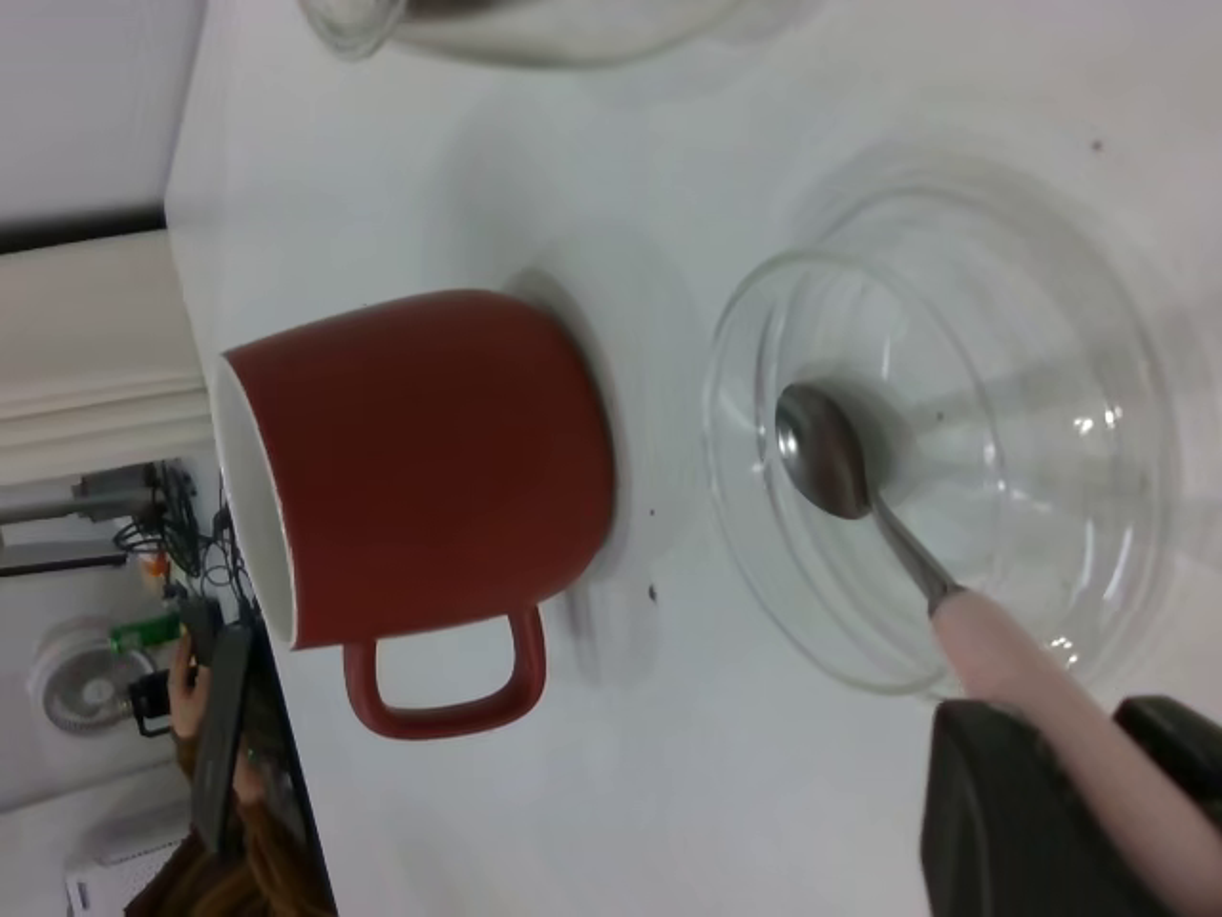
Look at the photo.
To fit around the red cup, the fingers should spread 11.0 cm.
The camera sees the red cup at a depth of 28.1 cm.
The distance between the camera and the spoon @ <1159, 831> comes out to 10.6 cm.
